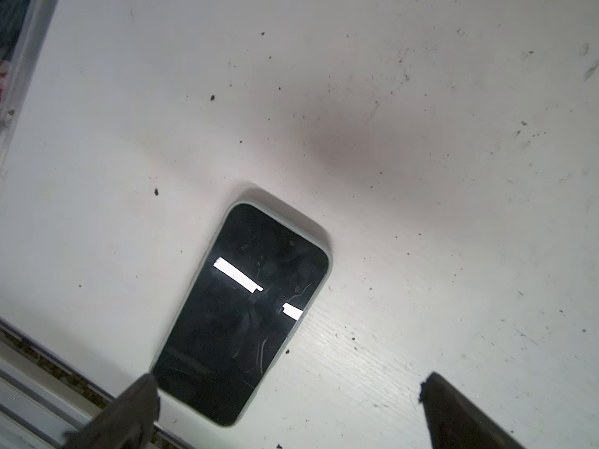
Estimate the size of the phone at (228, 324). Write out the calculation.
True size ≈ 14.8 cm
Edges: (182, 402), (290, 223)
Size in pixels = √((290 − 182)² + (402 − 223)²) = 209 px
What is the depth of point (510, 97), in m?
0.149
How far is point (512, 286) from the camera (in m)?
0.167
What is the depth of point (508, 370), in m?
0.176
